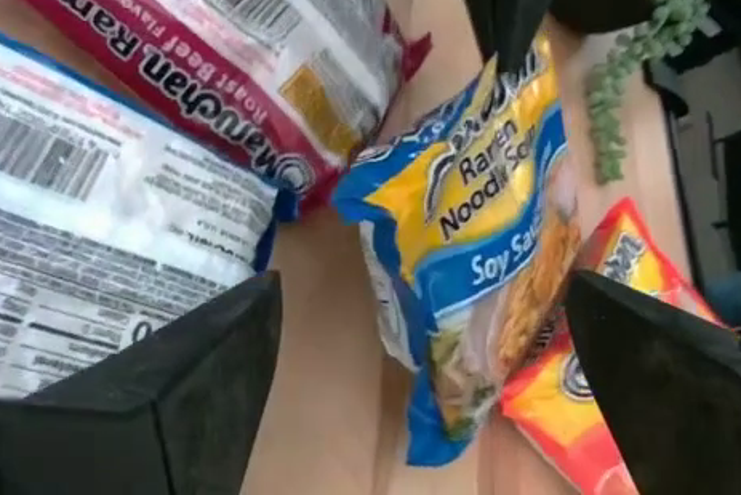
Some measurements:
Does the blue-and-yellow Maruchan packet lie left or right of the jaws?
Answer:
right
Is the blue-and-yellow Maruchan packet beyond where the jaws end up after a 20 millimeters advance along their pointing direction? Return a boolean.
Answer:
true
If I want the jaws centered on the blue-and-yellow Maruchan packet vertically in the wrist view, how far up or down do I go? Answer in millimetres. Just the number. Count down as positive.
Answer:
-9
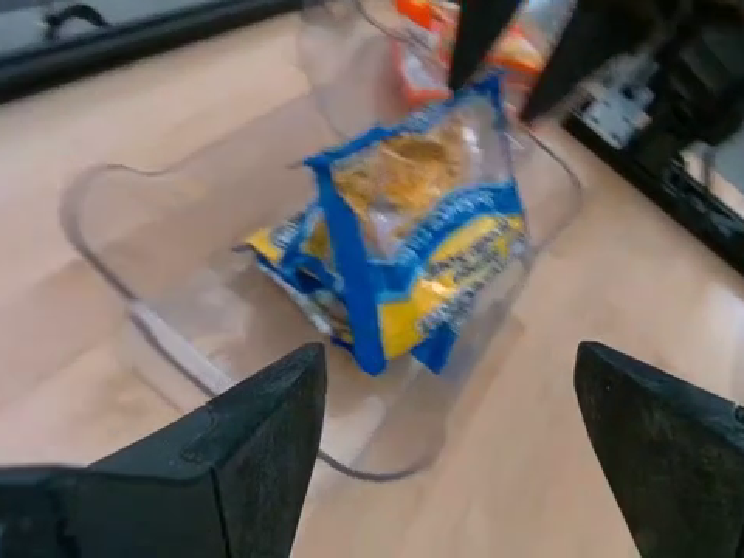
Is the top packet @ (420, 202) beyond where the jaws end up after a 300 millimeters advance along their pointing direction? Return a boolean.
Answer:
false
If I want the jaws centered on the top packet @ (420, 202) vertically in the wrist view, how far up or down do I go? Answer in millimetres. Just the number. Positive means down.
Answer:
-7
